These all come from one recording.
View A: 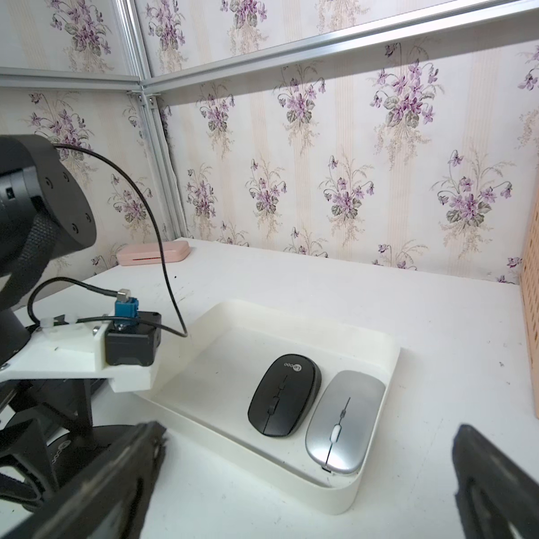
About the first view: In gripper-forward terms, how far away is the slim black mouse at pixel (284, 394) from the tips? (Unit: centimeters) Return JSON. {"answer_cm": 16.3}
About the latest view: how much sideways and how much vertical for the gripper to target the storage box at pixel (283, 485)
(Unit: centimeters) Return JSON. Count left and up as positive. {"left_cm": 1.1, "up_cm": -16.8}
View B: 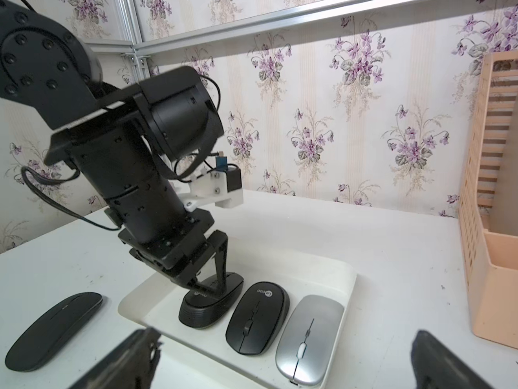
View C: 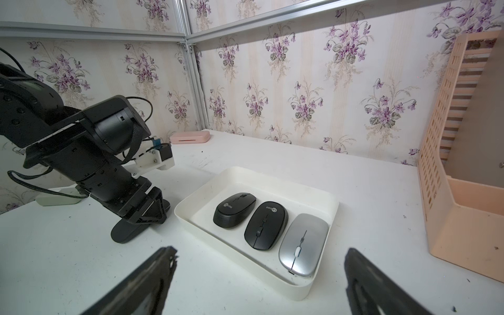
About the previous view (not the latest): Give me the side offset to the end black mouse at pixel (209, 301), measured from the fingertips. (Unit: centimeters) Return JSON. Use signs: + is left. {"left_cm": 8.6}
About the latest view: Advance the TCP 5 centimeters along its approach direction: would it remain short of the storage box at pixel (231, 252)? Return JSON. {"answer": true}
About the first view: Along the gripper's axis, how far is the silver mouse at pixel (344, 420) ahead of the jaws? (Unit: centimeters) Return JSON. {"answer_cm": 13.5}
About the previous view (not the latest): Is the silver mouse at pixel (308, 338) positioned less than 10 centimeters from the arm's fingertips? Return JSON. {"answer": false}
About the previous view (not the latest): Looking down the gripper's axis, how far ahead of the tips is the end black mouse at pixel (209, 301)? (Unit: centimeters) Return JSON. {"answer_cm": 18.6}
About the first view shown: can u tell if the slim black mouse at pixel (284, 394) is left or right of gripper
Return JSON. {"answer": "left"}
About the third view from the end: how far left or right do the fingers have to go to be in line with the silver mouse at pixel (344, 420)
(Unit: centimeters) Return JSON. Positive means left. {"left_cm": -4.4}
